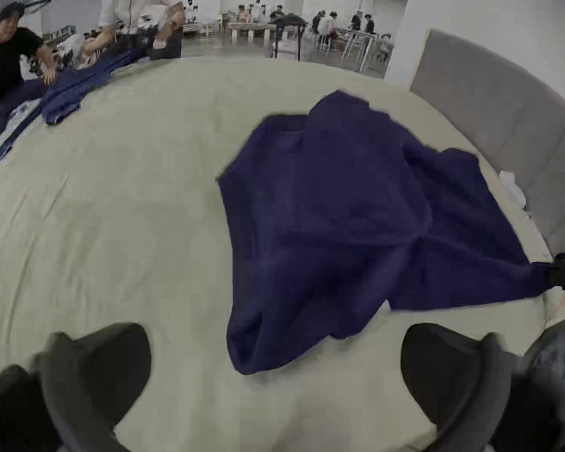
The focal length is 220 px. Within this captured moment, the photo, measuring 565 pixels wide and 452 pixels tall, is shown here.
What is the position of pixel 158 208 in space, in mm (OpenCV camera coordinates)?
(-140, -20, 222)

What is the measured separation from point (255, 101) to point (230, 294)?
16.09 inches

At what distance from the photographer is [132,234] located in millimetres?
197

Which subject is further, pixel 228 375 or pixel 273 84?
pixel 273 84

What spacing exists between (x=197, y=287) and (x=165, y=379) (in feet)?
0.28

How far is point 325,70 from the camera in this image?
2.478 feet

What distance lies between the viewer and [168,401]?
11.7cm

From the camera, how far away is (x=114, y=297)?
6.12 inches

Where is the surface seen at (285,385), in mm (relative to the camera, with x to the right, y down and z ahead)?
(3, 125, 144)

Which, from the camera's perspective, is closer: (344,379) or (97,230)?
(344,379)

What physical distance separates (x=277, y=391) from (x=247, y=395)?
0.075ft

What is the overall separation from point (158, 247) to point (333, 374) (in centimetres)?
19.8

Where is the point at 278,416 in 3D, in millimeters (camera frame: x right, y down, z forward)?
(-2, 145, 127)

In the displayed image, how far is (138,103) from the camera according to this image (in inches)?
14.90

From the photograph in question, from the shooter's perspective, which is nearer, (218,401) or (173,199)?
(218,401)

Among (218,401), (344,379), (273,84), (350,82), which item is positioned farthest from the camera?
(350,82)

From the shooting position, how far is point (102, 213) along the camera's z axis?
0.20 metres

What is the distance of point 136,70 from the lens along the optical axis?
0.58 meters

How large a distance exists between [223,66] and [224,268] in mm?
736

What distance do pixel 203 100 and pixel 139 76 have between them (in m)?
0.41

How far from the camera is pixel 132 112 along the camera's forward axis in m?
0.35

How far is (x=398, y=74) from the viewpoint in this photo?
3.545 ft

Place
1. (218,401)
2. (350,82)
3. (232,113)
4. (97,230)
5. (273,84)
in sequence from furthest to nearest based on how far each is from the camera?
(350,82)
(273,84)
(232,113)
(97,230)
(218,401)
